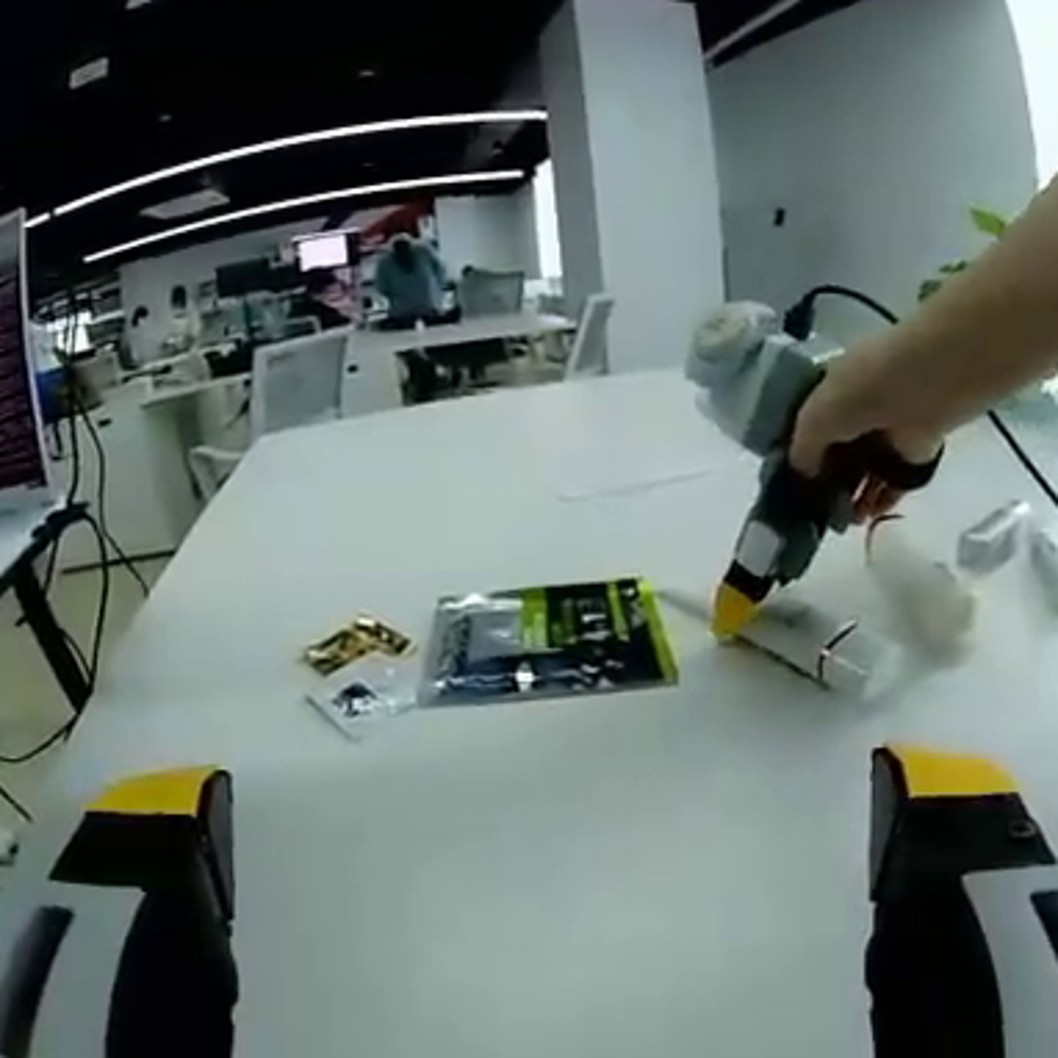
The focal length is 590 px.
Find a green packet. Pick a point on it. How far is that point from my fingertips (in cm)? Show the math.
Where the fingertips would meet: pixel (539, 719), depth ≈ 12.4 cm
Green packet: pixel (544, 638), depth ≈ 38.7 cm
Forward = object depth − fingertip depth = 38.7 − 12.4 = 26.3 cm
Right of the fingertips ≈ -0.2 cm
Down from the fingertips ≈ 4.7 cm
Total distance = √(forward² + right² + down²) = √(26.3² + (-0.2)² + 4.7²) = 26.7 cm
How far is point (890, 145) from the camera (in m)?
2.330
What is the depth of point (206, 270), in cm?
485.2
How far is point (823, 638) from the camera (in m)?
0.310
